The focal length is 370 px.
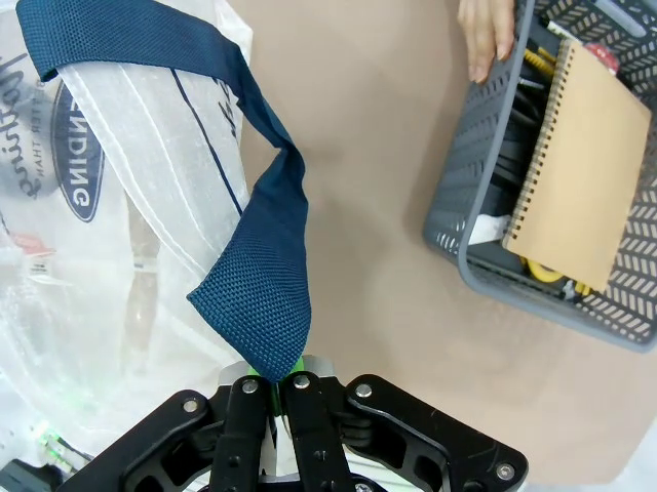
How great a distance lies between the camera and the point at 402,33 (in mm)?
312

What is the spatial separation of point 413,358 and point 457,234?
17.6 cm

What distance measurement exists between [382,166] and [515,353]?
9.17 inches

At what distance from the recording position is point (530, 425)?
35.4 cm

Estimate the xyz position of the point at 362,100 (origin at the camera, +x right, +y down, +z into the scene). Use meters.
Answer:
(0.031, -0.140, 0.325)

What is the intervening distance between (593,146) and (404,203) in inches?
7.58

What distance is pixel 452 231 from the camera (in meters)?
0.234

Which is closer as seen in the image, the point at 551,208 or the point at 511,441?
the point at 551,208

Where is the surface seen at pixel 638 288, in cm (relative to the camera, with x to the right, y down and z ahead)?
(28.2, 3.3, 25.7)

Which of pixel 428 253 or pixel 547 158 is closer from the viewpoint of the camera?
pixel 547 158

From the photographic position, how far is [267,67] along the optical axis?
1.073 ft

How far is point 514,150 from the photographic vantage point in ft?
1.007

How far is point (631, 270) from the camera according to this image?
27.0 cm

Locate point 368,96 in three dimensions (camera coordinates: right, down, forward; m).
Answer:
(0.036, -0.144, 0.324)

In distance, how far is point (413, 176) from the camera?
1.085 ft

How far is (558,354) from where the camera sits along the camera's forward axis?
0.341 m

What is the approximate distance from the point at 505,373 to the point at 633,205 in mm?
221

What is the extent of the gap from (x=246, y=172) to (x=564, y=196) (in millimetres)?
292

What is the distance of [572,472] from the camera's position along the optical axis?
35.9 centimetres

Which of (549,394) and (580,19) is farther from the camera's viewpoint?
(549,394)

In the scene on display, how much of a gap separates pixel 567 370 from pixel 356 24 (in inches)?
16.73
